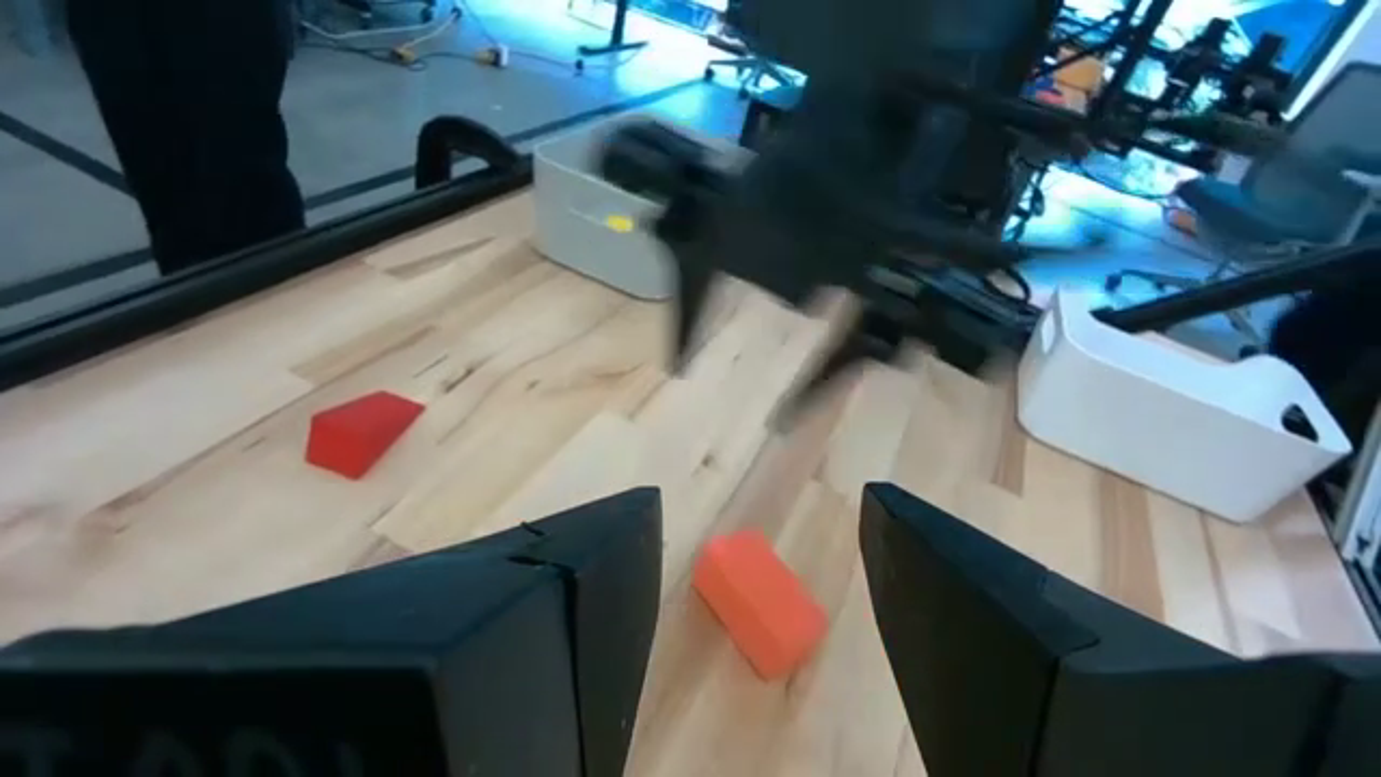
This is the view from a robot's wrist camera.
Q: Compared to 3.7in, is the orange block wider? (Y/N)
A: N
Q: Roughly how long would you say the orange block is?
A: 3in
Q: If I'm looking through this camera, how far away is the orange block?
A: 12in
